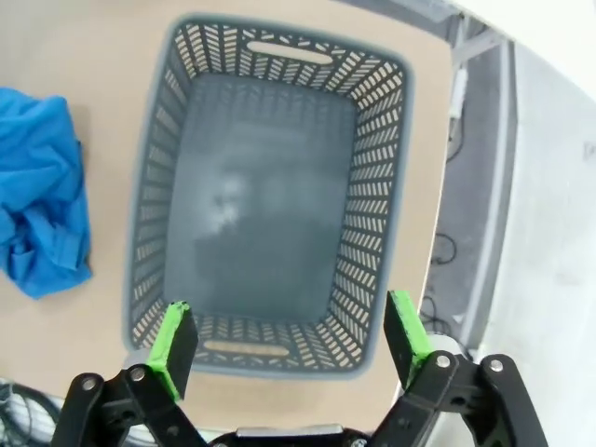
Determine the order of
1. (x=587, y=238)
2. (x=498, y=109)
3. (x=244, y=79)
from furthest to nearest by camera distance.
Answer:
(x=498, y=109), (x=587, y=238), (x=244, y=79)

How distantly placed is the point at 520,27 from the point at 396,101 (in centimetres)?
44.1

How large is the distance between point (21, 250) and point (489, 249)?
1843mm

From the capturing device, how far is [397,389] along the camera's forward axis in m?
0.472

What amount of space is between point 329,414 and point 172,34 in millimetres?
510

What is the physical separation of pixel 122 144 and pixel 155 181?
0.364ft

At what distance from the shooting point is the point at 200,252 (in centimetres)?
39.5

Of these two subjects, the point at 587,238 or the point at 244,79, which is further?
the point at 587,238

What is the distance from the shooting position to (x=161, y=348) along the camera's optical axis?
4.17 inches

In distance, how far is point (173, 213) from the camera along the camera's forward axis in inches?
15.15

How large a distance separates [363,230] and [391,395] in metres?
0.284

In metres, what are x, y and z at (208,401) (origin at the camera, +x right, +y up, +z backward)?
(-0.126, -0.233, -0.403)

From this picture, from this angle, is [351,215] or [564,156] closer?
[351,215]

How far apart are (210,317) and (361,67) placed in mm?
336

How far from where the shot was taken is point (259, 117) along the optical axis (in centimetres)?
40.2

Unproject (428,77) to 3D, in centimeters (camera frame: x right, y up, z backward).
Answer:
(19.0, 22.7, -44.8)

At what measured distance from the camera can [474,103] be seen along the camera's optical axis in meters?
1.509

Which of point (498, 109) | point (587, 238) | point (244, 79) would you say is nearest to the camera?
point (244, 79)

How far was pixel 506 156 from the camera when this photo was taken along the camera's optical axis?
157.3 centimetres

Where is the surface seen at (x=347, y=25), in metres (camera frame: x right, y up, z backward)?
(0.065, 0.287, -0.415)

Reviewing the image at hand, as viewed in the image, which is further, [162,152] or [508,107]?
[508,107]

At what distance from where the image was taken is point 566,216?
1.211m

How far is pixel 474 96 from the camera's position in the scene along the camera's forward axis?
1508 mm
